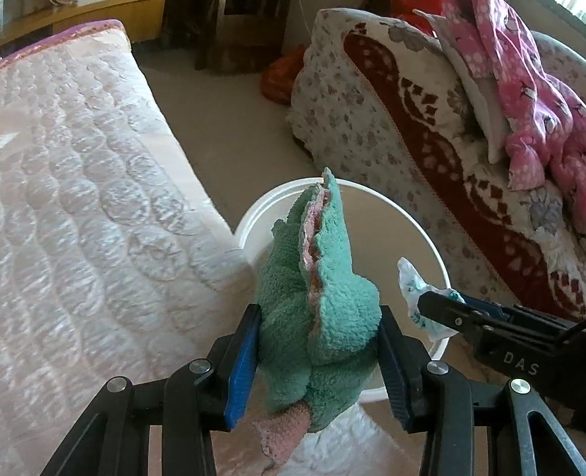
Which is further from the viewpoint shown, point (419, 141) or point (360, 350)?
point (419, 141)

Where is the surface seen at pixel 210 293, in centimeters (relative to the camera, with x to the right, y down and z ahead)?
(-4.7, 3.1, 15.8)

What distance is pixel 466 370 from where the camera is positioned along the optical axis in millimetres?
631

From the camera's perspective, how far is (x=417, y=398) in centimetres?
6.2

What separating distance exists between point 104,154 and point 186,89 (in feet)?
3.498

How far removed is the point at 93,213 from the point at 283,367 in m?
0.162

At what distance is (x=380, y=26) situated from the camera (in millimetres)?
512

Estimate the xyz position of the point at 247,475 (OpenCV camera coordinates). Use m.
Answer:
(-0.025, 0.114, 0.104)

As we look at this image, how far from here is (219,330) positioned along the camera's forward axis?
5.79 inches

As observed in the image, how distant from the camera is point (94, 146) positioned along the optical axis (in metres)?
0.196

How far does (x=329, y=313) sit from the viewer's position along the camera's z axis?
9.4cm

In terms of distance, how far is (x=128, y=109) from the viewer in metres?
0.232

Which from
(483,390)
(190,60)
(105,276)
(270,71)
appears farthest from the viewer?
(190,60)

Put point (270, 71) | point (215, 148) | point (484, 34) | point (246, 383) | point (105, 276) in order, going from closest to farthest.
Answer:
point (246, 383) → point (105, 276) → point (484, 34) → point (215, 148) → point (270, 71)

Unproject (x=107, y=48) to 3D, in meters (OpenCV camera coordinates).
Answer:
(-0.297, -0.293, 0.306)

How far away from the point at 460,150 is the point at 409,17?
0.489m

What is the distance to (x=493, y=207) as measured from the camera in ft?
1.475

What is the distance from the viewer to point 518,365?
0.095 meters

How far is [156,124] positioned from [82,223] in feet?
0.389

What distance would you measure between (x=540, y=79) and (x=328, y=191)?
0.697 m

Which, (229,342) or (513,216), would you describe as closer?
(229,342)

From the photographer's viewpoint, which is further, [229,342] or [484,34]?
[484,34]

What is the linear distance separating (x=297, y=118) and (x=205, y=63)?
650 mm
